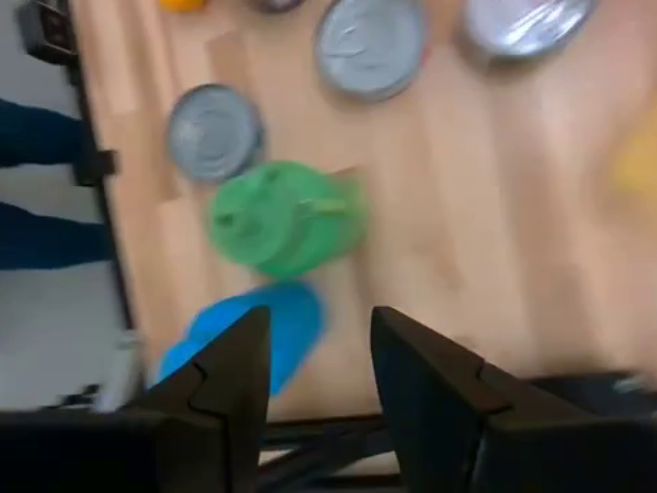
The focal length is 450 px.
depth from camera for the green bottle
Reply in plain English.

Estimated at 26.8 cm.

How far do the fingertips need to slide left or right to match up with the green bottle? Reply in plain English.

Probably 0.7 cm left.

